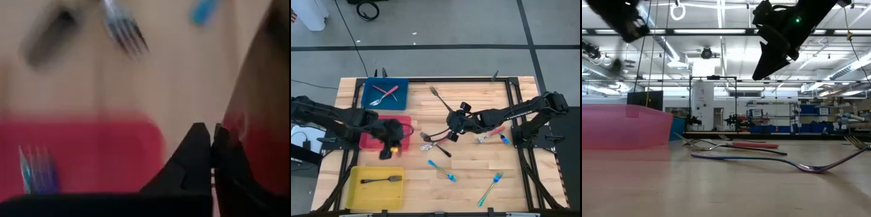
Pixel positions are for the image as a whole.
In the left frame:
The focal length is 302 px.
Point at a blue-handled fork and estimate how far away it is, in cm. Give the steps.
Pixel: (36, 170)
Edge pixels: (21, 172), (54, 167)
Span in the image = sqrt((54 - 21)**2 + (172 - 167)**2) = 33 px
Actual span ~ 2.7 cm
Depth = focal length * actual span / span in the image = 302 * 2.7 / 33 = 24.7 cm
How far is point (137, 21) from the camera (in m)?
0.292
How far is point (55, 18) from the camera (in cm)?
27.6
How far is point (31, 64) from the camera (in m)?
0.266
